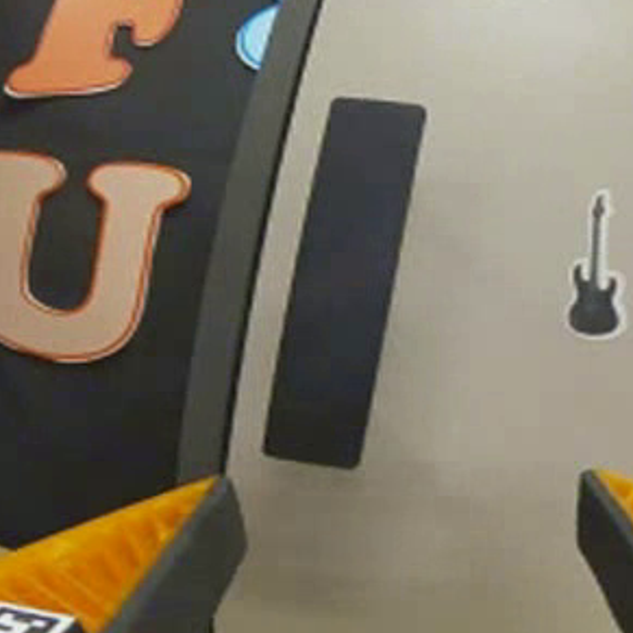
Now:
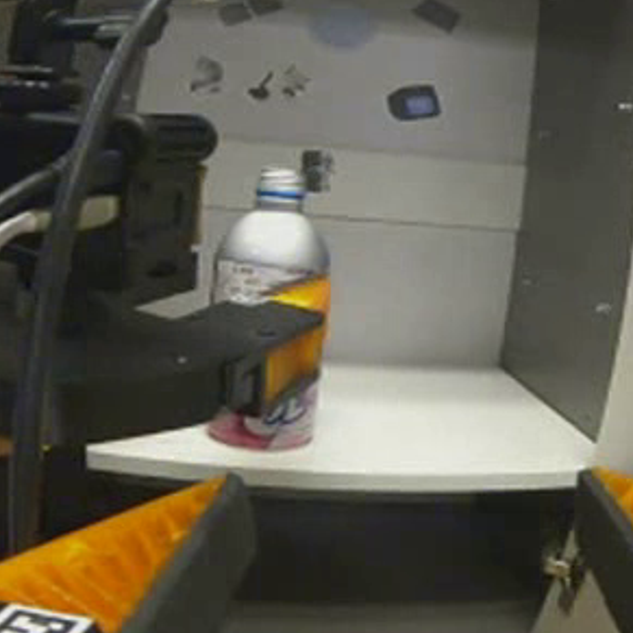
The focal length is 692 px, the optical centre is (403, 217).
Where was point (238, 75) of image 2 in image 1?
hidden
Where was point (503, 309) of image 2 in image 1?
hidden
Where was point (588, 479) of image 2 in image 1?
on the gripper
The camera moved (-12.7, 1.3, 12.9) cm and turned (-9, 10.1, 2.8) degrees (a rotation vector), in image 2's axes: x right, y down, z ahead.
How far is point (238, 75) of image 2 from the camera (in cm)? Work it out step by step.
Match in image 1: hidden, so can't triangulate
Estimated depth ≈ 63.8 cm
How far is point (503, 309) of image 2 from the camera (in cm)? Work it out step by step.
Match in image 1: hidden, so can't triangulate
Estimated depth ≈ 66.1 cm
